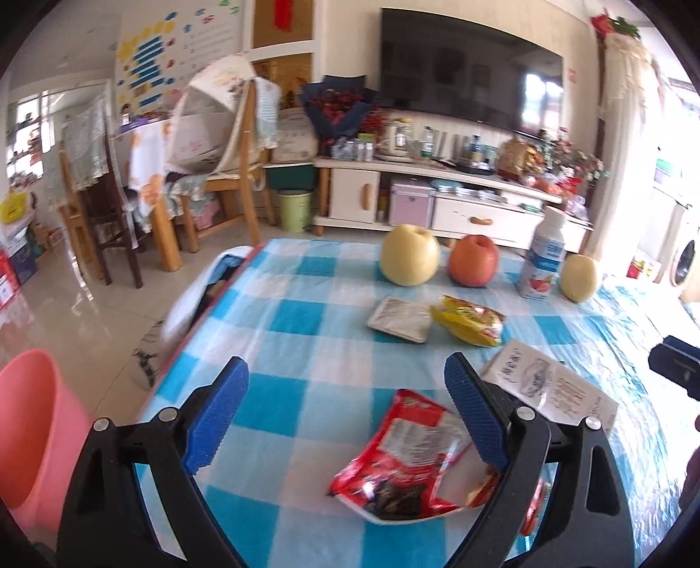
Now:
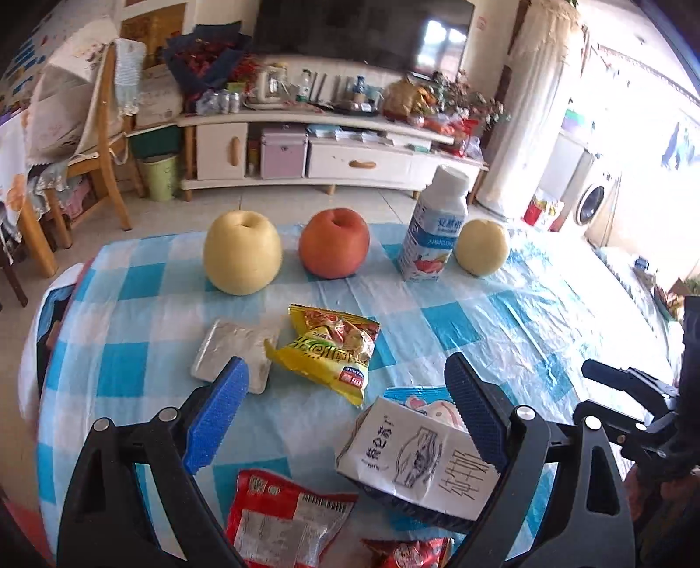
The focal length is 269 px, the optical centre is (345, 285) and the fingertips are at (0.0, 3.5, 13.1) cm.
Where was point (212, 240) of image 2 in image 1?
[390, 241]
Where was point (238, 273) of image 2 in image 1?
[408, 266]
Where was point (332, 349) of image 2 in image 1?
[476, 317]
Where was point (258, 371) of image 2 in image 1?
[420, 329]
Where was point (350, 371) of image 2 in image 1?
[488, 330]
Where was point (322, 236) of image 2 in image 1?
[468, 252]
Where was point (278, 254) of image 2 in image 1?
[436, 261]
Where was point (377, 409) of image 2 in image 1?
[509, 345]
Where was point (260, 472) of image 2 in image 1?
[413, 394]
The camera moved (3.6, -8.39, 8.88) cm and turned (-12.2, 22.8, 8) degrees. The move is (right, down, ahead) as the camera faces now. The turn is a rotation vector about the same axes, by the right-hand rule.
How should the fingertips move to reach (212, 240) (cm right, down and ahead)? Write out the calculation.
Match in image 1: (390, 241)
Lens distortion: large, but it has little effect on this depth
Corrected for the turn = (390, 241) rotated by (12.2, -22.8, -8) degrees = (269, 179)
Disparity in y = 179 - 240 = -61 px
Pixels from centre = 179 - 285 = -106 px
Depth = (focal length × move down - pixels from centre × move ahead) / disparity = (269 × (-8.39) - (-106) × 8.88) / (-61) = (-2256.91 - (-941.28)) / (-61) = -1315.63 / (-61) = 21.6 cm
Right of the camera ≈ -11.9 cm
Down from the camera ≈ -4.0 cm
Offset = (right, down, depth) - fingertips = (-11.9, -4.0, 21.6) - (0.0, 3.5, 13.1) = (-11.9, -7.5, 8.5) cm
Between the fingers? no
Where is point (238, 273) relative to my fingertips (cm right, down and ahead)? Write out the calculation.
Match in image 1: (408, 266)
Lens distortion: small
Corrected for the turn = (408, 266) rotated by (12.2, -22.8, -8) degrees = (292, 205)
Disparity in y = 205 - 273 = -68 px
Pixels from centre = 205 - 285 = -80 px
Depth = (focal length × move down - pixels from centre × move ahead) / disparity = (269 × (-8.39) - (-80) × 8.88) / (-68) = (-2256.91 - (-710.4)) / (-68) = -1546.51 / (-68) = 22.7 cm
Right of the camera ≈ -9.7 cm
Down from the camera ≈ -1.1 cm
Offset = (right, down, depth) - fingertips = (-9.7, -1.1, 22.7) - (0.0, 3.5, 13.1) = (-9.7, -4.6, 9.6) cm
Between the fingers? no
